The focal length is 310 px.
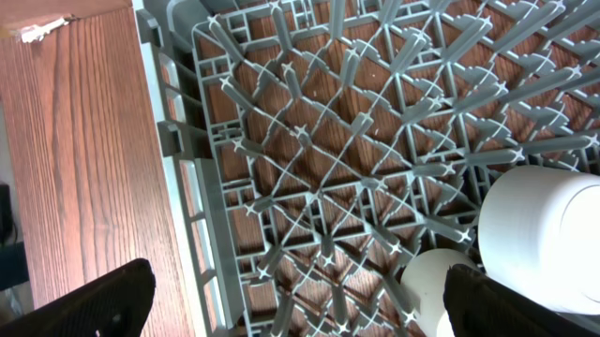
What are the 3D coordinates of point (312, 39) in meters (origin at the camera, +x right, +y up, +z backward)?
(0.013, 0.138, -0.323)

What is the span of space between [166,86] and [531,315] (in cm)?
27.6

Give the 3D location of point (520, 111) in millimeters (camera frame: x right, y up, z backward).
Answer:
(219, 57, -300)

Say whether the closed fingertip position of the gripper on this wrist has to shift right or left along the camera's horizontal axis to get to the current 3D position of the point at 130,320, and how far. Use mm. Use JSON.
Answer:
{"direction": "left", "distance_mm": 46}

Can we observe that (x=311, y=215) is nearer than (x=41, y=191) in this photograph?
Yes

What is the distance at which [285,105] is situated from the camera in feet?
1.05

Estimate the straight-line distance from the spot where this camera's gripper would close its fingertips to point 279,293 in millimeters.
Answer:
238

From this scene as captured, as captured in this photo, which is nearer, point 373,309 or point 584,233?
point 584,233

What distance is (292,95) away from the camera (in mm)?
313

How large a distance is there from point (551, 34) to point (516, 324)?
0.35 metres

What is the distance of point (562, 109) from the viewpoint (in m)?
0.29

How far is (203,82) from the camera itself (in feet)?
1.06

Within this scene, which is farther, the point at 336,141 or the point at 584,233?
the point at 336,141

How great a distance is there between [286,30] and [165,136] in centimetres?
16.1

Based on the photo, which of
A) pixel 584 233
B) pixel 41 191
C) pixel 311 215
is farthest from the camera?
pixel 41 191

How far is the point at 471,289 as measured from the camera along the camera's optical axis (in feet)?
0.27

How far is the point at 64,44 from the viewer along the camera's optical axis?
0.35m

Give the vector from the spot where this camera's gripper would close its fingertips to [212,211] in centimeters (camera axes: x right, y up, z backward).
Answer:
(-8.2, -0.5, -19.0)

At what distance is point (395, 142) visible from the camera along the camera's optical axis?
1.013 ft

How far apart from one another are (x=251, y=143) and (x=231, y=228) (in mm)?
92

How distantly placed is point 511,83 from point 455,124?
6.8cm

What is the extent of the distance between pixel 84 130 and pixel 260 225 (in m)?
0.23

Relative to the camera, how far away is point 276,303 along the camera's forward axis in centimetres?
31.5

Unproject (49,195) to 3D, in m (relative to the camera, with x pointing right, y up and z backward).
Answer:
(-0.290, -0.030, -0.347)

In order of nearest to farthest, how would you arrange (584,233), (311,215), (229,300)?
(584,233) < (229,300) < (311,215)

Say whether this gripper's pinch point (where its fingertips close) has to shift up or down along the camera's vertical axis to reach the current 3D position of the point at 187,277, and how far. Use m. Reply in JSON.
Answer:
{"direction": "down", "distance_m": 0.052}

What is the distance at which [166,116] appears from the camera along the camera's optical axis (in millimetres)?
254
